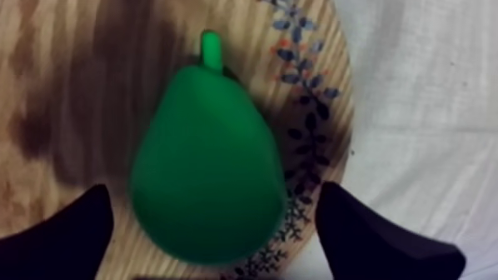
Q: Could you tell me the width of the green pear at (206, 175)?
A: 5.8 cm
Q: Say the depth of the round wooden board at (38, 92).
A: 14.2 cm.
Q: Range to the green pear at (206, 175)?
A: Somewhere near 10.8 cm.
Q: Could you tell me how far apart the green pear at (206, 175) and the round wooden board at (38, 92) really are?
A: Looks like 10.0 cm.
